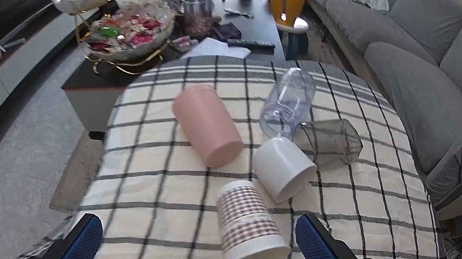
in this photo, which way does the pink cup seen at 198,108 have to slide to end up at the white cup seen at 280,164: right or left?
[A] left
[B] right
[B] right
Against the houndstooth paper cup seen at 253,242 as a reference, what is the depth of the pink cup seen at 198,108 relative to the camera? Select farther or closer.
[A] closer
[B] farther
[B] farther
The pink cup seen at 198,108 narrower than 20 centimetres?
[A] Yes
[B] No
[A] Yes
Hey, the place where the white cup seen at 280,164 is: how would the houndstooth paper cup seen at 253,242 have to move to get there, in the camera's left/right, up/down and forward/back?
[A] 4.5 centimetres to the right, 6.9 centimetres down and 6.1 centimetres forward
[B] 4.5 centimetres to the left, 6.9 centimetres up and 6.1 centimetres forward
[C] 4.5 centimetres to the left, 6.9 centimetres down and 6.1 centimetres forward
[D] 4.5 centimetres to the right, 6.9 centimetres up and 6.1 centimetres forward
[D] 4.5 centimetres to the right, 6.9 centimetres up and 6.1 centimetres forward
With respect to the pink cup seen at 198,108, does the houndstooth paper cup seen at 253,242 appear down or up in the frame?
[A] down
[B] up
[A] down
